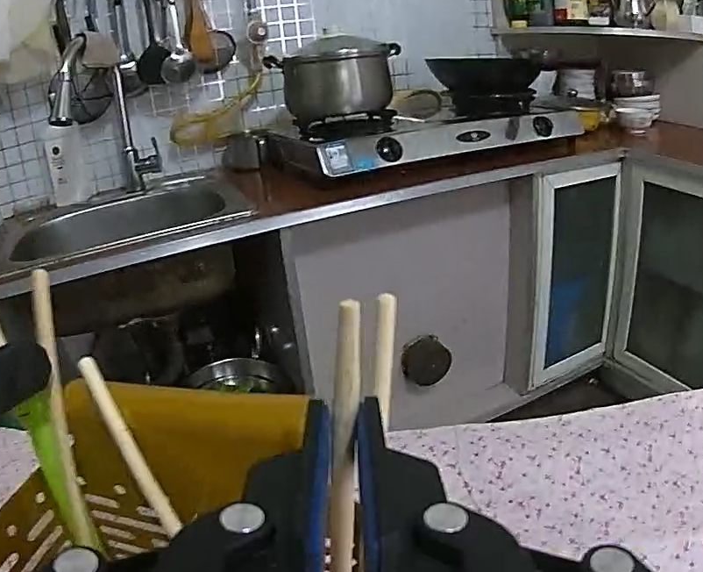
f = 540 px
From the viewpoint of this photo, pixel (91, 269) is 0.814 m away.
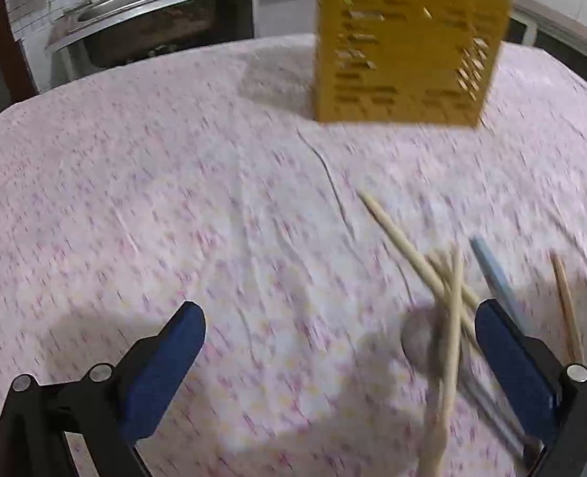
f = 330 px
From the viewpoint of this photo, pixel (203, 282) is 0.179 m away.
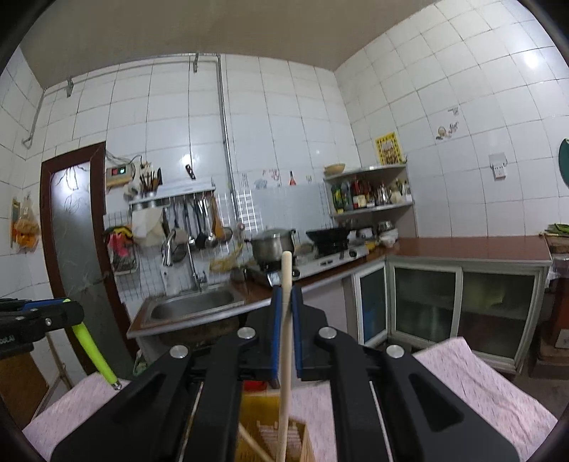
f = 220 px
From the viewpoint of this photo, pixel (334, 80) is 2.069 m away.
